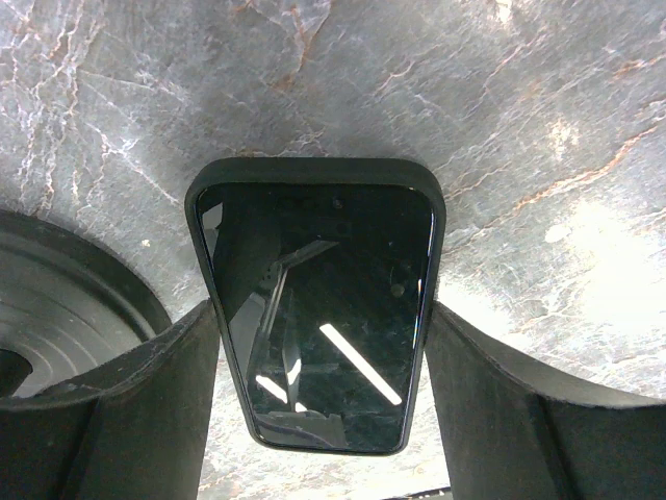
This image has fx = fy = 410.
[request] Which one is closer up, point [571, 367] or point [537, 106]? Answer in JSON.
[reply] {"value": "point [537, 106]"}
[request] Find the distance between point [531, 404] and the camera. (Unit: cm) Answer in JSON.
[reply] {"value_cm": 6.9}
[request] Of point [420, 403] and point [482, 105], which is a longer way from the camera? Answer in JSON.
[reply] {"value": "point [420, 403]"}
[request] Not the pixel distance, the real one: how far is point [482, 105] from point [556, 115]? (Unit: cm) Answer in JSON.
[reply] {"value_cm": 1.9}
